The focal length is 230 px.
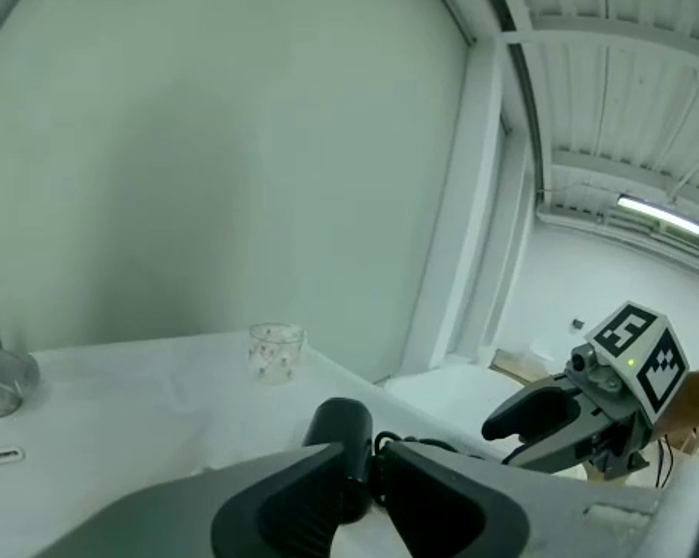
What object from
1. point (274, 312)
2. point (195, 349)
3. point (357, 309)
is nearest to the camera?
point (195, 349)

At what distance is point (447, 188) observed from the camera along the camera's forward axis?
1.14m

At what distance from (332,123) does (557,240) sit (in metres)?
4.24

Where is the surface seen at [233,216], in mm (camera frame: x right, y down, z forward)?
(-253, -143, 488)

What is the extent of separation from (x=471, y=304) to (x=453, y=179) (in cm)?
121.0

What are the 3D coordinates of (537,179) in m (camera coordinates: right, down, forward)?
(2.551, -1.515, 2.609)

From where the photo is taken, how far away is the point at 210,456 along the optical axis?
8.69 inches

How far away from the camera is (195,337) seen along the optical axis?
13.45 inches

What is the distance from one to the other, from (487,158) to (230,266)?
51.81 inches

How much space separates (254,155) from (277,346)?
426 millimetres

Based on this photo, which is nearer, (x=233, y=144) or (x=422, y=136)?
(x=233, y=144)

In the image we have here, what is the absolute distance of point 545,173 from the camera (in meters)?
2.32

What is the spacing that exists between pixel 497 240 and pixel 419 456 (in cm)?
220.7

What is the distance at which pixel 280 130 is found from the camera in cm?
51.9

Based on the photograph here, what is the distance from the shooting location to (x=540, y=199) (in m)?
3.09

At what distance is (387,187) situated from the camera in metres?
0.83

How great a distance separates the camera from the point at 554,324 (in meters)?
2.93

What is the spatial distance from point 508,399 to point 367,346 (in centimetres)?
76.4

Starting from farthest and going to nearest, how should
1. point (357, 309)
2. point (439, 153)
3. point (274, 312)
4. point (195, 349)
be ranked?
1. point (439, 153)
2. point (357, 309)
3. point (274, 312)
4. point (195, 349)

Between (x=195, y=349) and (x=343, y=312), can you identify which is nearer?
(x=195, y=349)

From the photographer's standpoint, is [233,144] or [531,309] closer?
[233,144]

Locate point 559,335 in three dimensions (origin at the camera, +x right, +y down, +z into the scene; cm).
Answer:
(345.2, 78.9, 286.3)

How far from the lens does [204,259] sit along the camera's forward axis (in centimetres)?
45.7
